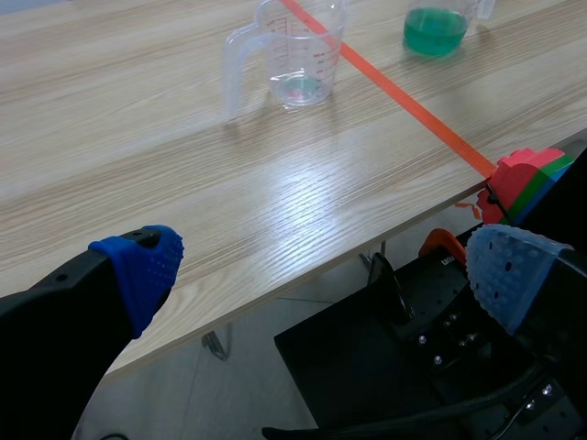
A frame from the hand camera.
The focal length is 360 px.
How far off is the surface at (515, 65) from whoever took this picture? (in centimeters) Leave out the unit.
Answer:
44.4
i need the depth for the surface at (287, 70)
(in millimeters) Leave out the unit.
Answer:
361
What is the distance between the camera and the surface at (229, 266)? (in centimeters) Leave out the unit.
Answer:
29.3
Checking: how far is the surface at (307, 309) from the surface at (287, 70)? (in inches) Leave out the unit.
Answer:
29.5
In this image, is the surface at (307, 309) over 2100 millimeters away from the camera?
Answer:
No.
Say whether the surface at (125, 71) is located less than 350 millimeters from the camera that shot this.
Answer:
No.
